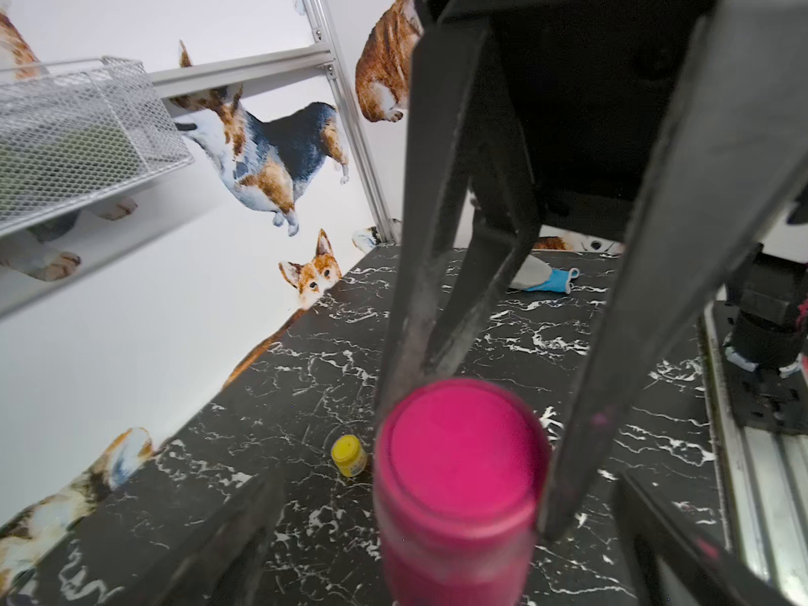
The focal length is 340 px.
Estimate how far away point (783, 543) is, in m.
0.29
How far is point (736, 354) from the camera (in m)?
0.42
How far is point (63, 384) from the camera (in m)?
0.45
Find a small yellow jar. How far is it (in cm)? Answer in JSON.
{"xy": [348, 455], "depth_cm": 39.3}
